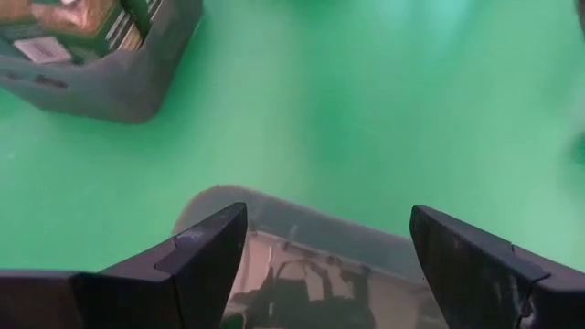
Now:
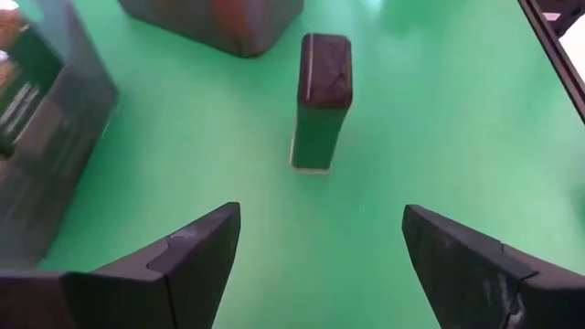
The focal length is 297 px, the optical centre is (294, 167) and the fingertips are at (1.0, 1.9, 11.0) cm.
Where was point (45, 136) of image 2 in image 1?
[164, 23]
